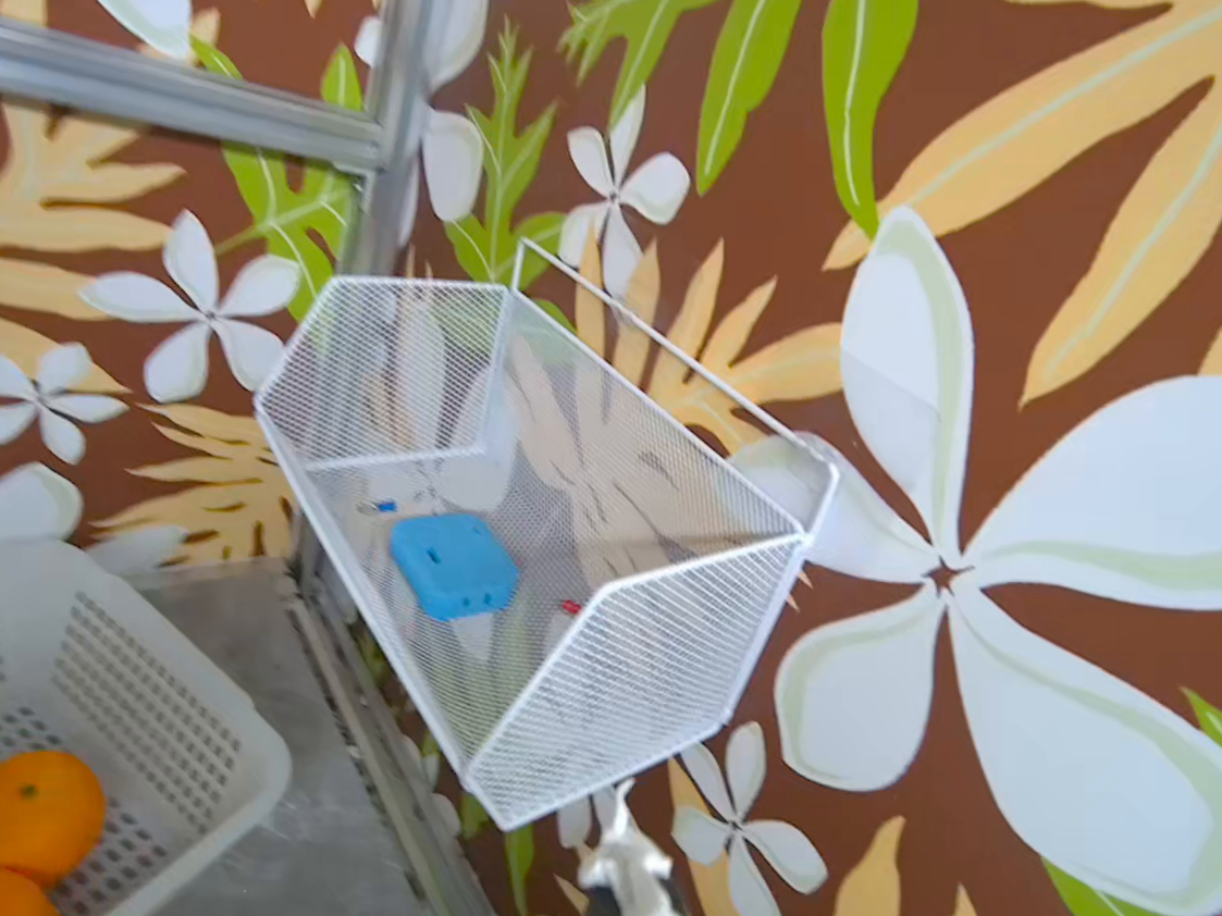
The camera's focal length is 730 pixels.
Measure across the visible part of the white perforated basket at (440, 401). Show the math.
Real span ≈ 28.8 cm
Opposite edges: (442, 281), (711, 733)
Span in pixels = √((711 − 442)² + (733 − 281)²) = 526 px
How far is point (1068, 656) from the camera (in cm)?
24.2
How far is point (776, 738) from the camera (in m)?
0.341
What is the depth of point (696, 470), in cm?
36.0
